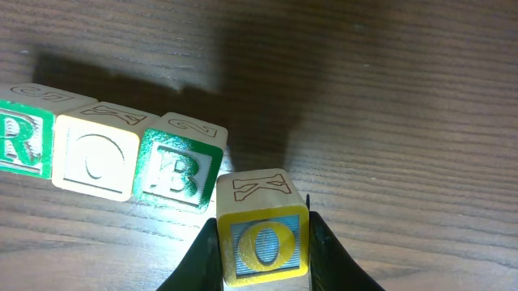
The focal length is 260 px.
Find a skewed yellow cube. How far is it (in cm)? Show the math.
Location: (261, 209)
Edges: (219, 231), (309, 220)
Size in the image = √((309 − 219)² + (231 − 220)²) = 91 px
Real size ≈ 3.0 cm
Distance from the camera = focal length × real size / size in the image = 260 × 3.0 / 91 = 8.6 cm
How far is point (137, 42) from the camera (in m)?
0.113
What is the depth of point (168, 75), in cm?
11.8
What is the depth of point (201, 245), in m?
0.074
